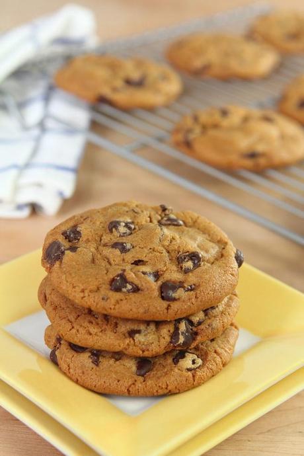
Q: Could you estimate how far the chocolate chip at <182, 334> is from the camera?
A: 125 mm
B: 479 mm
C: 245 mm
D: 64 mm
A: B
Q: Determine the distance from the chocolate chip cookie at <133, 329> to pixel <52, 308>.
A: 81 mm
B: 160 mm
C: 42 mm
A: C
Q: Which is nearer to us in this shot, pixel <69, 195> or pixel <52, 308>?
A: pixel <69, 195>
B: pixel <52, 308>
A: B
